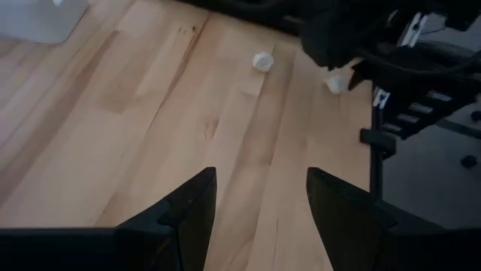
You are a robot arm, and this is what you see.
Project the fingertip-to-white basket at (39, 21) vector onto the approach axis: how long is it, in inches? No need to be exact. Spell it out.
Eleven inches
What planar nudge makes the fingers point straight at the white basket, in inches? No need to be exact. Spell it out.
Twelve inches to the left, then four inches up
